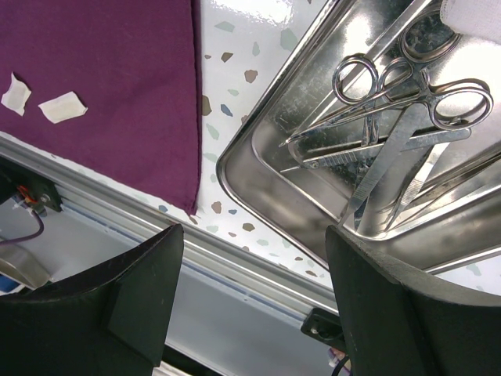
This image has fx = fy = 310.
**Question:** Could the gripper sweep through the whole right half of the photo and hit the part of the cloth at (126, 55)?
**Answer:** No.

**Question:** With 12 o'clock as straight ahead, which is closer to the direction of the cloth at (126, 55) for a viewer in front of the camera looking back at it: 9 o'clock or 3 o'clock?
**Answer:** 3 o'clock.

